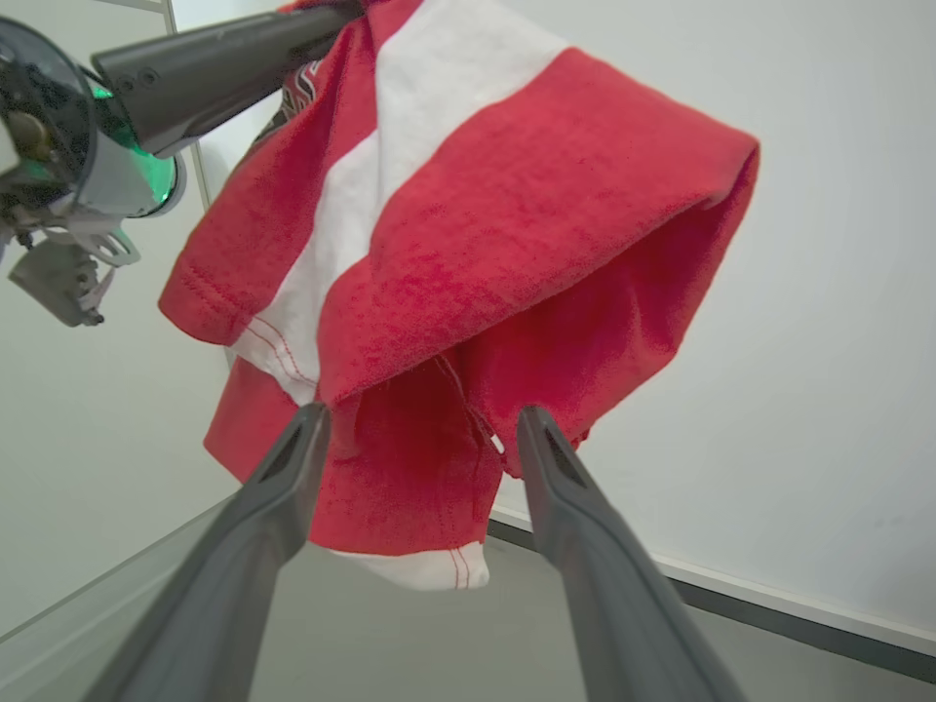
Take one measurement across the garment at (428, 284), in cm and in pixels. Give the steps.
Actual size ≈ 14.2 cm
Endpoints: (229, 180), (631, 391)
Size in the image = √((631 − 229)² + (391 − 180)²) = 454 px
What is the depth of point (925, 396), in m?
0.457
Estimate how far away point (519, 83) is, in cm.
11.8
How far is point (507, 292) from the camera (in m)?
0.115
